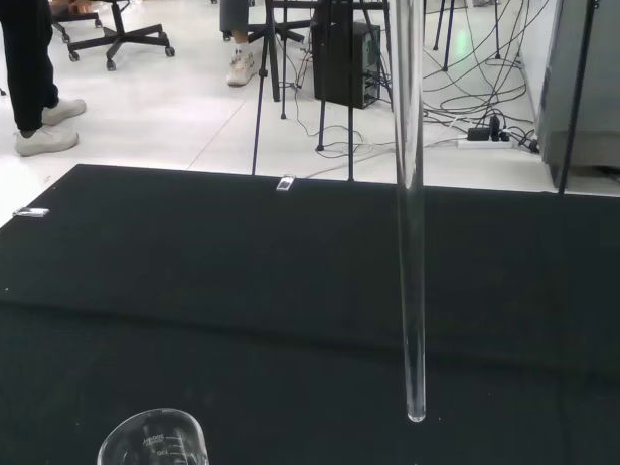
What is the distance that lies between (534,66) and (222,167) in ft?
4.81

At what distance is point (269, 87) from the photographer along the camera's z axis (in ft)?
10.66

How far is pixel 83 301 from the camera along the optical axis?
26.99 inches

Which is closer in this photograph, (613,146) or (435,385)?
(435,385)

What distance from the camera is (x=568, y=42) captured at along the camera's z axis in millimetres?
2093

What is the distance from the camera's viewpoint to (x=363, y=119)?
2910 millimetres

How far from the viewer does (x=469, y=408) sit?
536mm

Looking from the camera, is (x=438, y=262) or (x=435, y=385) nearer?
(x=435, y=385)

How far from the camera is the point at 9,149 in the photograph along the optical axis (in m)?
2.81

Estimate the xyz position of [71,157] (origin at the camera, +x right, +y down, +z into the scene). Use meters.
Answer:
(-1.035, -0.327, 2.701)

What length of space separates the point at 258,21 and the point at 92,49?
42.96 inches

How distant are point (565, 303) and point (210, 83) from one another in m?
3.03

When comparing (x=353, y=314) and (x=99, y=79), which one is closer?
(x=353, y=314)

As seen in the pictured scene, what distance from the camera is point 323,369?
580 mm

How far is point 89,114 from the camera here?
3.11 metres

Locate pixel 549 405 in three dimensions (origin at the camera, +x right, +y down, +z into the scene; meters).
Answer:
(0.206, 0.149, 0.535)

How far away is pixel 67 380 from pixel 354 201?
1.399 feet

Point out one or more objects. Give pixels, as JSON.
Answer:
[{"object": "rod", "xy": [412, 243]}]
